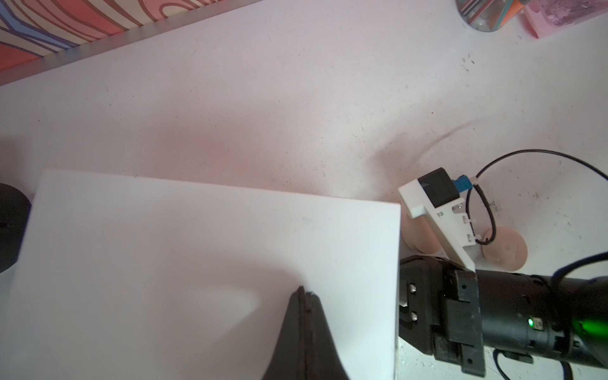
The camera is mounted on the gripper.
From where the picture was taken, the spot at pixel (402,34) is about 12.4 inches away.
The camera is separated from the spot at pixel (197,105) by 11.2 inches.
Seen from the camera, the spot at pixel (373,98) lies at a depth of 11.7 inches.
